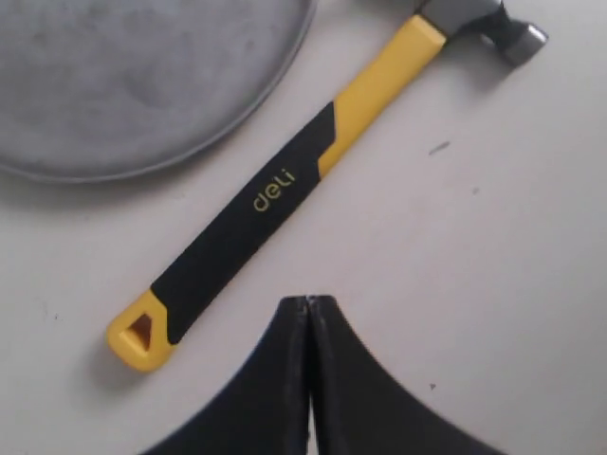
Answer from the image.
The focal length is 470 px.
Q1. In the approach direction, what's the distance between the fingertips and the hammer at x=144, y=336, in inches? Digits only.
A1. 4

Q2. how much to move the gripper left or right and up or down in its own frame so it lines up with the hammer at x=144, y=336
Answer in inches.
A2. left 3, down 3

